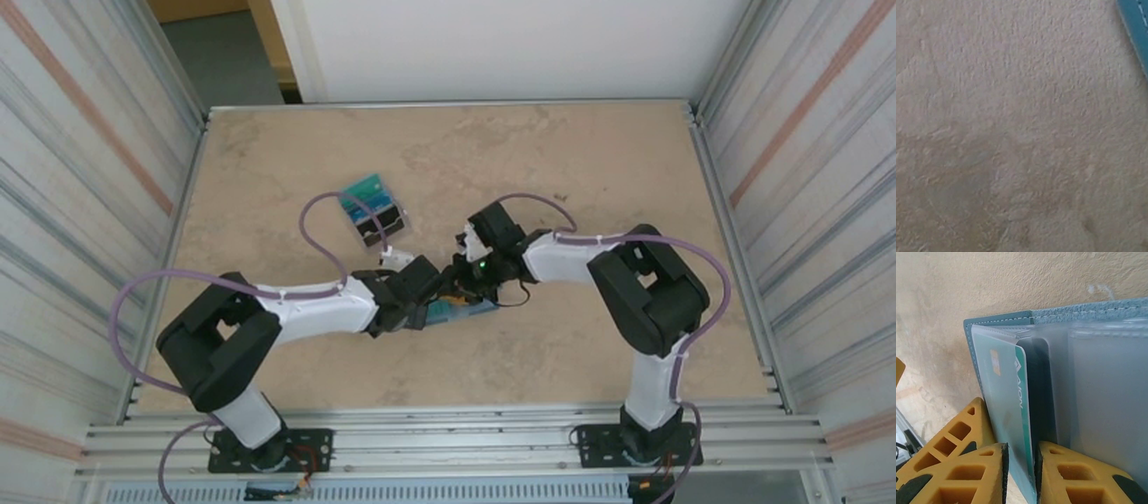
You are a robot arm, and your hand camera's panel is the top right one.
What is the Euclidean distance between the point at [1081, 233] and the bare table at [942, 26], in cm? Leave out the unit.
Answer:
6.0
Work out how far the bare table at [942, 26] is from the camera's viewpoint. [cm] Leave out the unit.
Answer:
10.7
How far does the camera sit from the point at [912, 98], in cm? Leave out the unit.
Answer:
10.9
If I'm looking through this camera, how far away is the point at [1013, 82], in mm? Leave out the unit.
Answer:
106
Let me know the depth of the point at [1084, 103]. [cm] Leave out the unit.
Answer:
10.5
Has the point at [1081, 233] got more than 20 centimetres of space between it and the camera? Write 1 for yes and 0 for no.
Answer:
0
